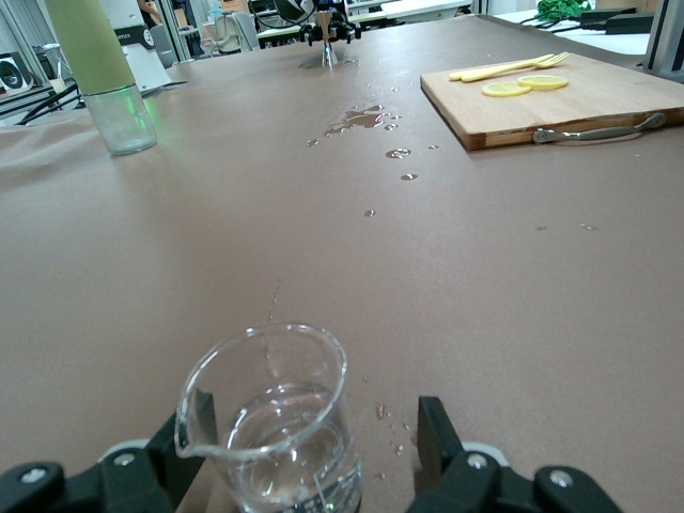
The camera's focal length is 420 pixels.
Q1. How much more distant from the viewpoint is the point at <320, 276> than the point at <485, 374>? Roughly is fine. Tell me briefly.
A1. 8 centimeters more distance.

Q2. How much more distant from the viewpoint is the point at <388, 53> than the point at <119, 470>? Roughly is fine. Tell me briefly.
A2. 92 centimeters more distance.

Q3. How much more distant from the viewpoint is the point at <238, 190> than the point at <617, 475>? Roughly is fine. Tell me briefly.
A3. 26 centimeters more distance.

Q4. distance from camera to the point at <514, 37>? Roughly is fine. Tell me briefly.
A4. Its depth is about 96 centimeters.

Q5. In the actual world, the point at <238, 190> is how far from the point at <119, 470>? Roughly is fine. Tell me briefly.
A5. It's about 32 centimeters.

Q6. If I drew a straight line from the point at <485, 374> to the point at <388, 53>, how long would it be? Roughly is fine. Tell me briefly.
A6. Approximately 101 centimeters.

